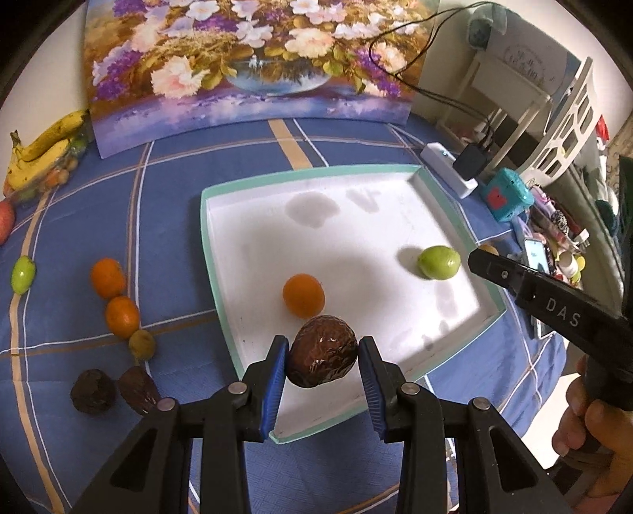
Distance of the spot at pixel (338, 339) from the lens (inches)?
about 4.2 inches

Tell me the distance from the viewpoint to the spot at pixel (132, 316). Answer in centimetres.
about 15.5 centimetres

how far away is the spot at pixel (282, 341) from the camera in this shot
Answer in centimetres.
about 11.0 centimetres

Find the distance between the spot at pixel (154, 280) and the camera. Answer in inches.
about 7.5 inches

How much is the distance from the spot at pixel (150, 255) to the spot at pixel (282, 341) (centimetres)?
about 18.3 centimetres

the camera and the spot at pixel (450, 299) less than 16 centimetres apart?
nope

